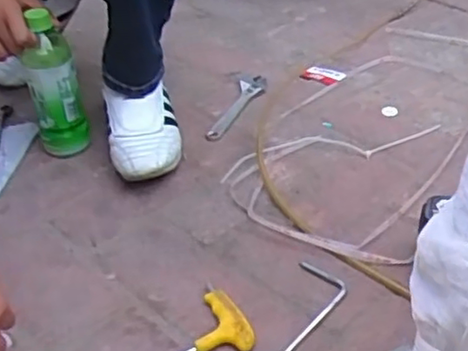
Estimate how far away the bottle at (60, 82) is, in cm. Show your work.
Endpoints: (33, 7), (70, 156)
Physical span ≈ 21.8 cm
Apparent span = √((70 − 33)² + (156 − 7)²) = 154 px
Focal length ≈ 630 px
Distance = focal length × physical span ÷ apparent span = 630 × 21.8 ÷ 154 = 89.2 cm
